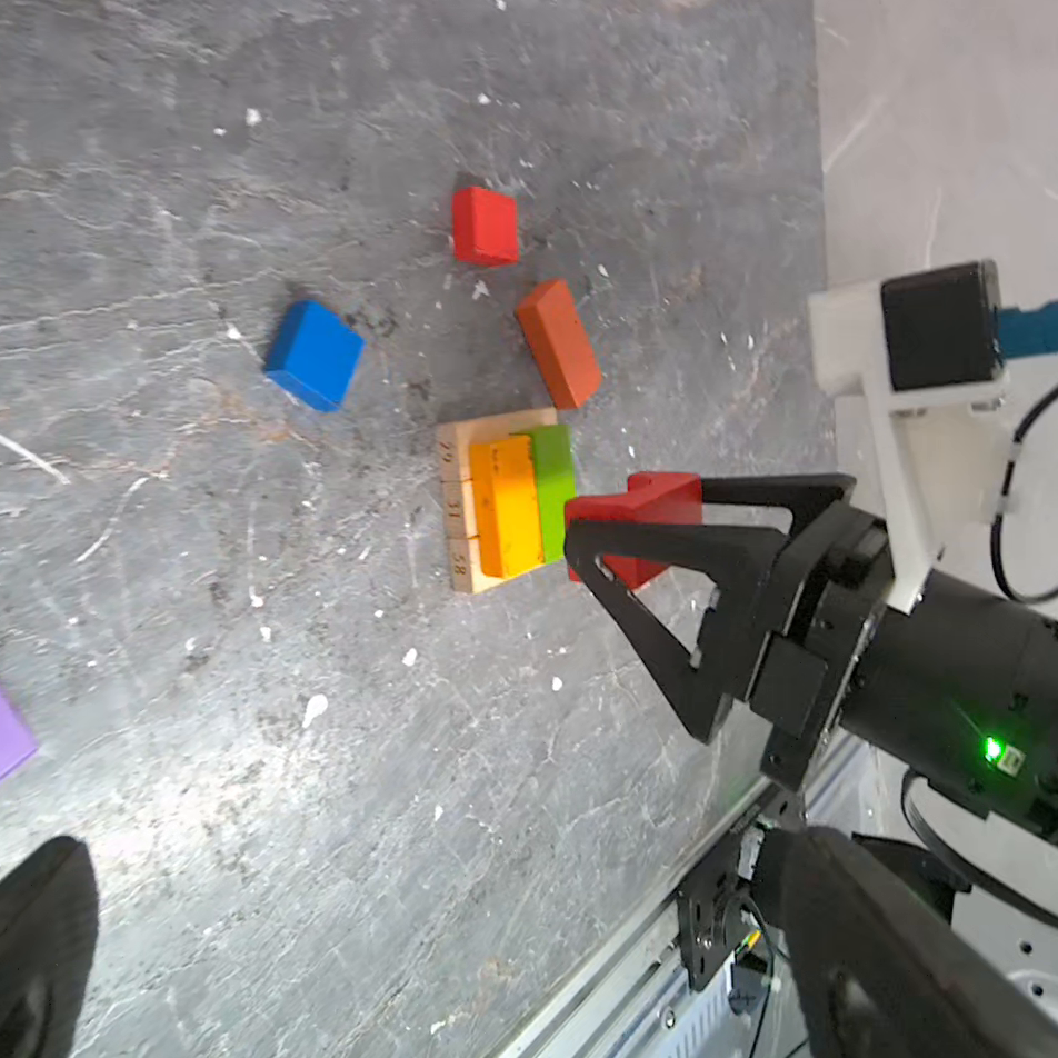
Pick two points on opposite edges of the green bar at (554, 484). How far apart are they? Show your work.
Physical size ≈ 5.6 cm
Opposite edges: (546, 425), (563, 545)
Size in pixels = √((563 - 546)² + (545 - 425)²) = 121 px
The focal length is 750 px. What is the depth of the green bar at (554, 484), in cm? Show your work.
Depth = focal length × physical size / size in pixels = 750 × 5.6 / 121 = 34.7 cm
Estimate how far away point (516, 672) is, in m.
0.39
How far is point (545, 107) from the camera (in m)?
0.41
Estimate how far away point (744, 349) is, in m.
0.58
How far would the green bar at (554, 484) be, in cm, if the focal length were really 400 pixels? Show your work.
Depth = focal length × physical size / size in pixels = 400 × 5.6 / 121 = 18.5 cm
